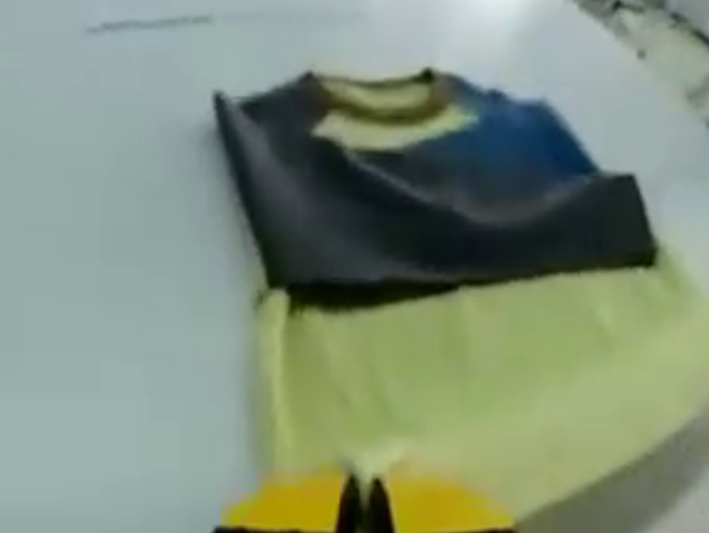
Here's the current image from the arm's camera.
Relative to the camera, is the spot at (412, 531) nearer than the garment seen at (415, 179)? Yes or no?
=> Yes.
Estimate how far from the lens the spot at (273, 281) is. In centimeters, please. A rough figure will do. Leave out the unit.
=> 27
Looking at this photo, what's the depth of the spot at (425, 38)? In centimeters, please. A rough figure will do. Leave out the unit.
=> 52
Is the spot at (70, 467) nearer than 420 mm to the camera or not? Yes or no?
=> Yes.
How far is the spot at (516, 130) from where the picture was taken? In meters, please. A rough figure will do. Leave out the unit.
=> 0.43
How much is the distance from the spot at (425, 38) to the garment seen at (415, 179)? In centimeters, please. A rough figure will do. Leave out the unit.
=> 24
